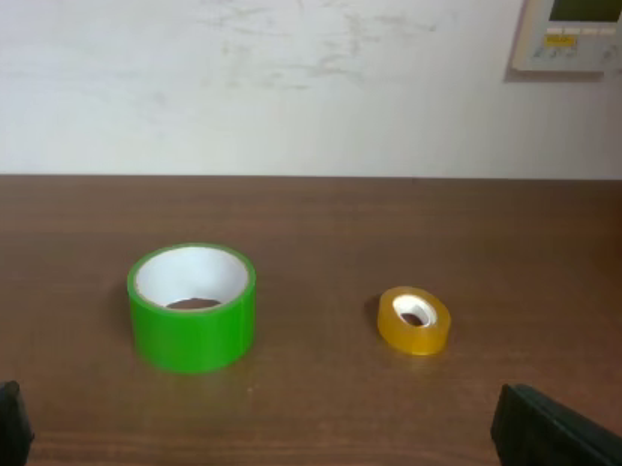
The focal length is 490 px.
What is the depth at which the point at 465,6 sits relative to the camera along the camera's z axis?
572 mm

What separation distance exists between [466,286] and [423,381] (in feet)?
0.431

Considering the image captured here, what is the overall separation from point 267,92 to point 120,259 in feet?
0.902

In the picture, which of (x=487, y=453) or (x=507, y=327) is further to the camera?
(x=507, y=327)

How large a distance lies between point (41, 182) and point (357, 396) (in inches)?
18.57

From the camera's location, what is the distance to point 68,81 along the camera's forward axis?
21.38 inches

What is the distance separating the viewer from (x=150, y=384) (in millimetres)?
315

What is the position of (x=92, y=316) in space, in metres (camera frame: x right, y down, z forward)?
(-0.172, 0.066, 0.367)

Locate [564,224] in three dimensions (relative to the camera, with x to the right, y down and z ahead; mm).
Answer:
(282, -10, 573)

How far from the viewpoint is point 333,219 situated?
1.768 ft

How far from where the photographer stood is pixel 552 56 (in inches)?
23.84

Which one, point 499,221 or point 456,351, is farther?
point 499,221

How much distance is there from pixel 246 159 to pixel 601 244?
40.8 centimetres

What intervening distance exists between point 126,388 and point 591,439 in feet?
0.968

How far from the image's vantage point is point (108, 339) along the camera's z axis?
0.347 m

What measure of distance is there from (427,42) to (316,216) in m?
0.248

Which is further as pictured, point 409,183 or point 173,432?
point 409,183

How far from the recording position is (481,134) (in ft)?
2.133

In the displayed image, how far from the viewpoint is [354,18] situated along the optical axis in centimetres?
56.0

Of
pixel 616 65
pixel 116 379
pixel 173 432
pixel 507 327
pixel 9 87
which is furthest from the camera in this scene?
pixel 616 65

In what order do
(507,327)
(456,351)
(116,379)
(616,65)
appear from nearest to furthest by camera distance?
(116,379)
(456,351)
(507,327)
(616,65)

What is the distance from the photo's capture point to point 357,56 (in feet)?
1.906

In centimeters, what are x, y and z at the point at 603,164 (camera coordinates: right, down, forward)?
(39.5, -9.4, 69.7)
